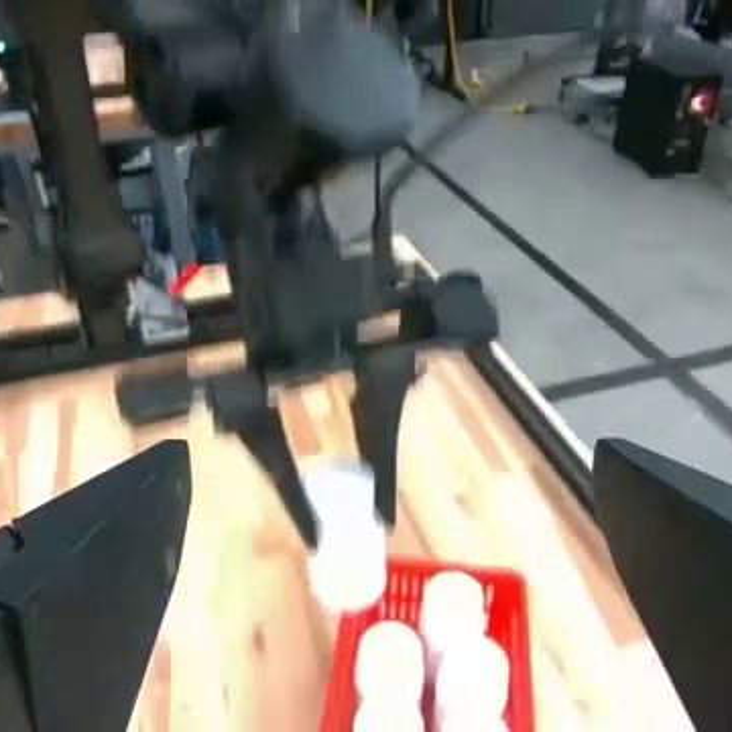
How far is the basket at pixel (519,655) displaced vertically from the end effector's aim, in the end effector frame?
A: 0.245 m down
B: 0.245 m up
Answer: A
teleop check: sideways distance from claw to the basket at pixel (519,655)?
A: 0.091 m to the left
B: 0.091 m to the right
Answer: B
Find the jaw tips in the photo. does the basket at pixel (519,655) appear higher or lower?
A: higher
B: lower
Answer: B
